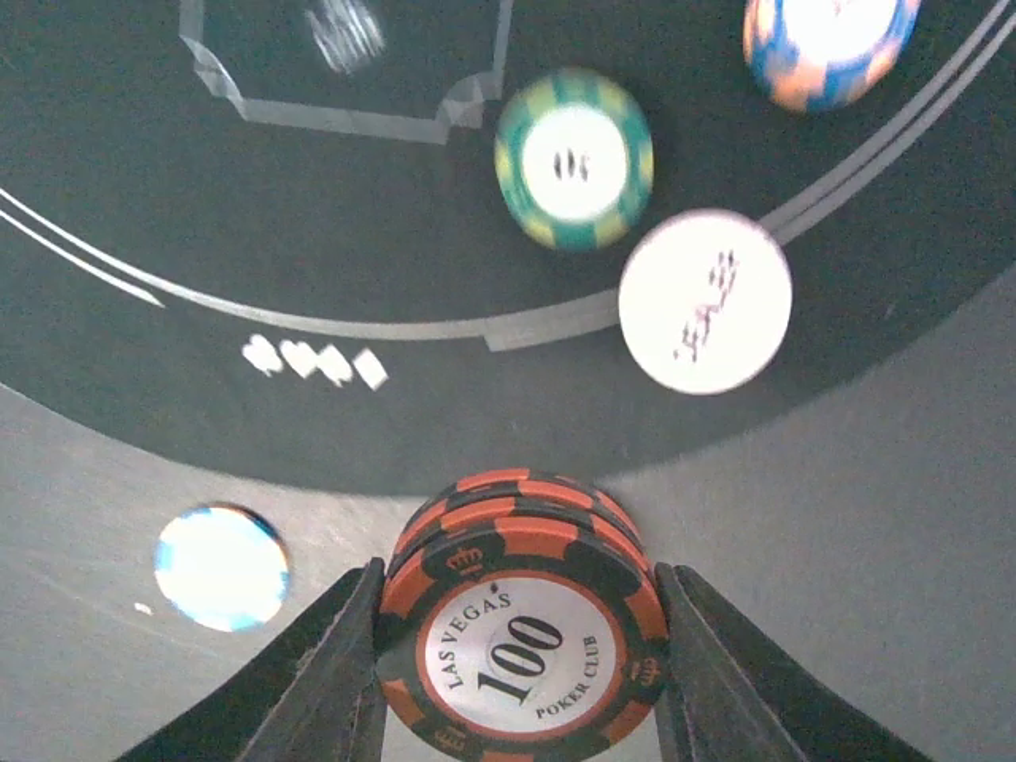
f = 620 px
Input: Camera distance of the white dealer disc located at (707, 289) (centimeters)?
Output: Approximately 17.2 centimeters.
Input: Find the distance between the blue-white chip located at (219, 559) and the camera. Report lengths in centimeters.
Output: Close to 19.4 centimeters.
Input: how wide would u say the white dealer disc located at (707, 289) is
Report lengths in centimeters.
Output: That'd be about 4.7 centimeters.
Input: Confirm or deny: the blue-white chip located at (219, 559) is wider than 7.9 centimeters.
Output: Nope.
